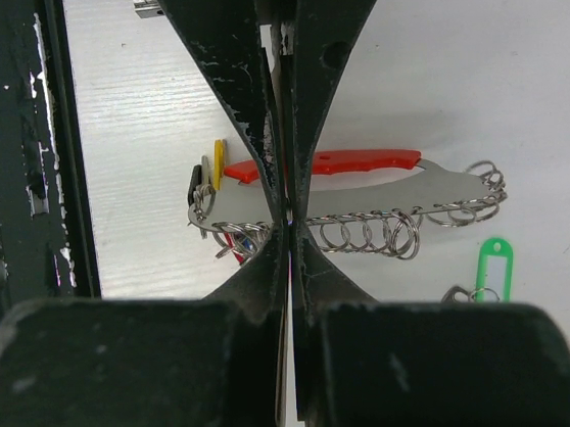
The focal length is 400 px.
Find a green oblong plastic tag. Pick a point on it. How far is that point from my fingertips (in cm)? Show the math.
Where the fingertips would meet: at (291, 228), depth ~ 14.9 cm
Green oblong plastic tag: at (496, 253), depth ~ 25.4 cm
Forward = object depth - fingertip depth = 25.4 - 14.9 = 10.5 cm
Right of the fingertips ~ 13.1 cm
Down from the fingertips ~ 2.8 cm
Distance = sqrt(forward**2 + right**2 + down**2) = sqrt(10.5**2 + 13.1**2 + 2.8**2) = 17.0 cm
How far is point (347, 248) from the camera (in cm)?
24.7
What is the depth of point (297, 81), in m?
0.107
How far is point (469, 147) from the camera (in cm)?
25.4
